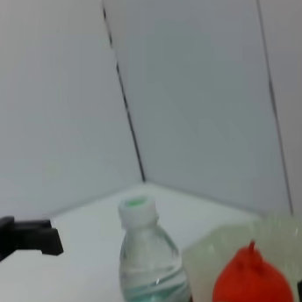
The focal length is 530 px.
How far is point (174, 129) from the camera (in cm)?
93.7
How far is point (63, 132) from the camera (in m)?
0.989
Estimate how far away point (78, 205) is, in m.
1.022
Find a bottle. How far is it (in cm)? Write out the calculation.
Location: (154, 294)
Edge pixels: (120, 286), (185, 271)
Size in the image = sqrt((185 - 120)^2 + (286 - 271)^2) = 67 px
Actual size: about 5.8 cm
Depth = focal length * actual size / size in the image = 530 * 5.8 / 67 = 45.9 cm
